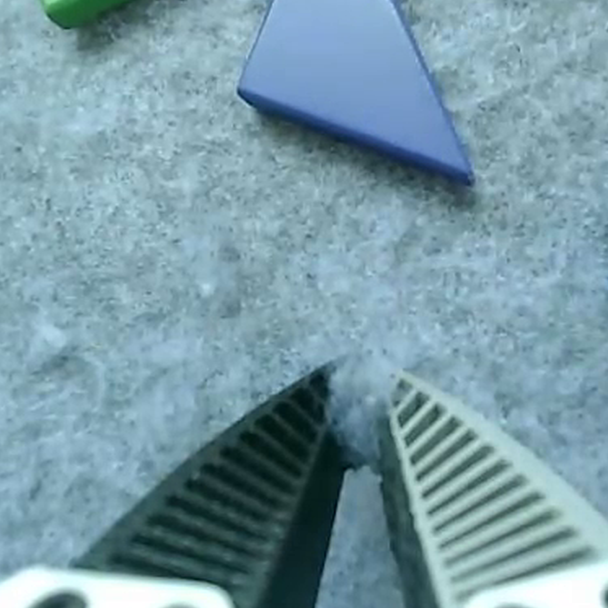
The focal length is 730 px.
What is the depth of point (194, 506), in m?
0.09
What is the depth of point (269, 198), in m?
0.14
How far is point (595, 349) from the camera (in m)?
0.13
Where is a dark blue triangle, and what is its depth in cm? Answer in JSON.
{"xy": [351, 44], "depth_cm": 13.1}
